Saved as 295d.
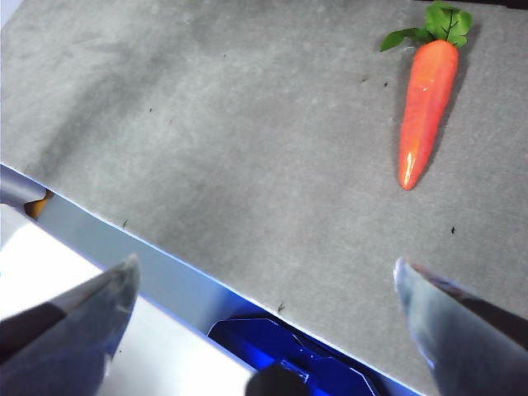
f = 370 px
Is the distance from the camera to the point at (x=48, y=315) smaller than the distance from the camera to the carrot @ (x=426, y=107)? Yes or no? yes
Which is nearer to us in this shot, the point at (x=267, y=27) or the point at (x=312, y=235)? the point at (x=312, y=235)
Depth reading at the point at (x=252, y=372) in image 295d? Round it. ~0.33 m
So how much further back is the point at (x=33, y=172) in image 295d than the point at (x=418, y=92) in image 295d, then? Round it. ~0.20 m
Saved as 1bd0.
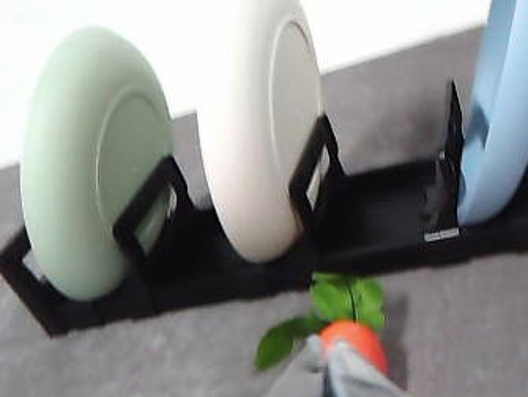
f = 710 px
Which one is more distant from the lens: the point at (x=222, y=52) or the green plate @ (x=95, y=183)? the green plate @ (x=95, y=183)
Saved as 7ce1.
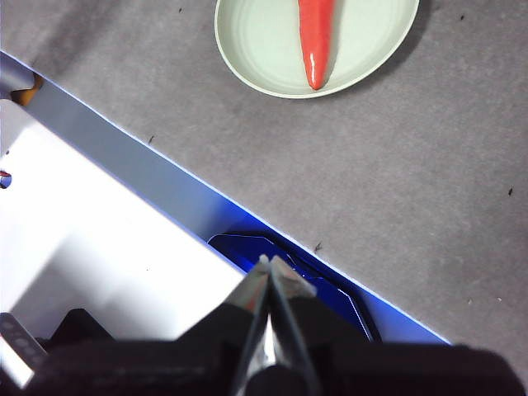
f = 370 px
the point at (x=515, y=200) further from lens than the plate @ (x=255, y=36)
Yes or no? no
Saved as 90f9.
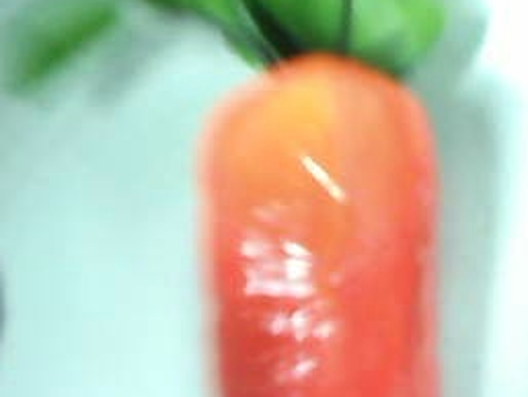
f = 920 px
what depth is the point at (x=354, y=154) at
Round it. ~0.14 m
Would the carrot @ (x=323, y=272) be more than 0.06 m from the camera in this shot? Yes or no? yes
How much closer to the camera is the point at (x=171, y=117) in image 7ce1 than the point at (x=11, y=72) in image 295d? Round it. 0.26 m
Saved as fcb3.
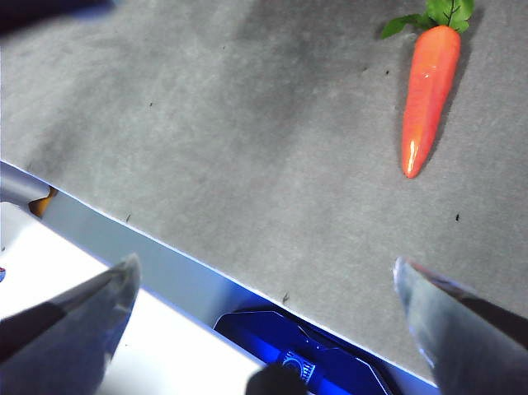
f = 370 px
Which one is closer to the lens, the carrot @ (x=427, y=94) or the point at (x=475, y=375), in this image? the point at (x=475, y=375)
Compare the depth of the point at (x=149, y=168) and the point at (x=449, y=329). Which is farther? the point at (x=149, y=168)
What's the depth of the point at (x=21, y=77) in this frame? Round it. ~0.65 m
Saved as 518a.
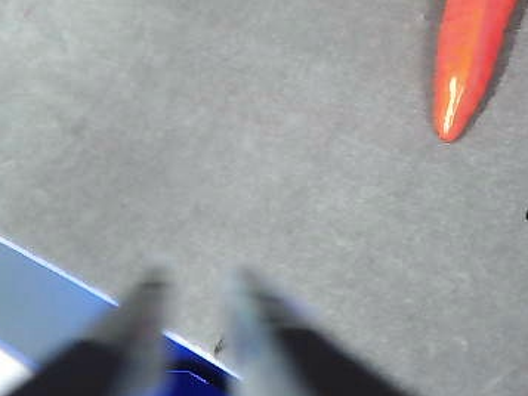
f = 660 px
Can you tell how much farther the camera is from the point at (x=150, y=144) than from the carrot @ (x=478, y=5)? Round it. ~0.05 m
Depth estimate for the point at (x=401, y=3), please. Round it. ~0.38 m
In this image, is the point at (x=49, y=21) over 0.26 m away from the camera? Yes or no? yes
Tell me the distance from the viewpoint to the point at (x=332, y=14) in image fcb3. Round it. ~0.44 m
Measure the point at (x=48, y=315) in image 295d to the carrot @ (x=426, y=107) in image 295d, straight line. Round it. ~0.33 m
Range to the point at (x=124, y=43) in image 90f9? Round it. ~0.20 m
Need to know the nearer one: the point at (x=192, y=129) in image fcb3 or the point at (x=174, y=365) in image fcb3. the point at (x=174, y=365) in image fcb3
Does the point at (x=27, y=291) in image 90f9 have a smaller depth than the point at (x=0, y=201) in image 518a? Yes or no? yes
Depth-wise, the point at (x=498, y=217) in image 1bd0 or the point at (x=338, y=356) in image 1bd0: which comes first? the point at (x=338, y=356) in image 1bd0
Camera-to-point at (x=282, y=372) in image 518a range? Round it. ~0.09 m
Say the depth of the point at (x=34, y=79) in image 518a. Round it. ~0.44 m
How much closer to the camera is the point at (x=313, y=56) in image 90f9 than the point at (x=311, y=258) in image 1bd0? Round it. 0.31 m
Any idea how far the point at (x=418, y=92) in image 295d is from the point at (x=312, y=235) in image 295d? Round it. ~0.16 m
